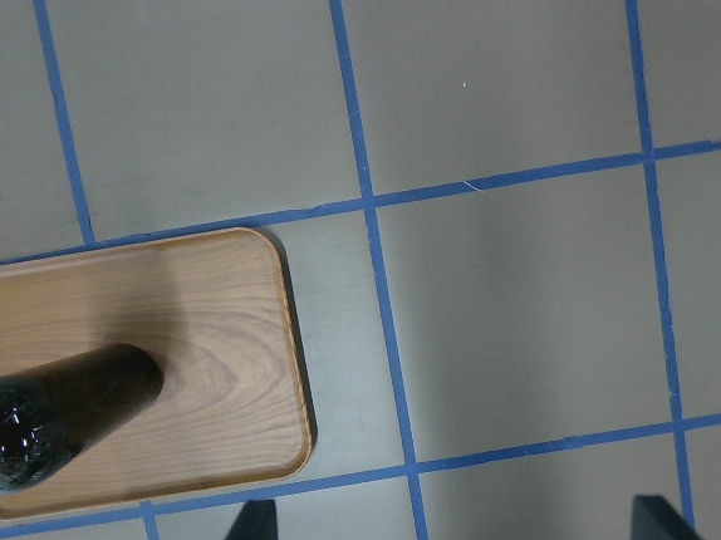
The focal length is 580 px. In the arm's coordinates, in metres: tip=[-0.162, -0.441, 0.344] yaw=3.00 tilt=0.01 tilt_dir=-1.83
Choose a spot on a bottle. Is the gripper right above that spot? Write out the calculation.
Bottle: pixel (59, 407)
Going straight down, the gripper lands at: (419, 330)
Error right in the picture ≈ -0.229 m
Error up in the picture ≈ -0.025 m
Picture right, in the arm's axes = (cos(yaw), sin(yaw)) = (cos(3.00), sin(3.00)) = (-0.990, 0.141)
Picture up, in the arm's axes = (-sin(yaw), cos(yaw)) = (-0.141, -0.990)
Move = error right × picture right + error up × picture up = -0.229 × (-0.990, 0.141) + (-0.025) × (-0.141, -0.990) = (0.230, -0.008) m
Target = tip + move = (-0.162, -0.441) + (0.230, -0.008) = (0.068, -0.449) m
Distance to move = √(0.230² + (-0.008)²) = 0.230 m
Lined up (within 0.02 m)? 0.230 ≥ 0.02, so no
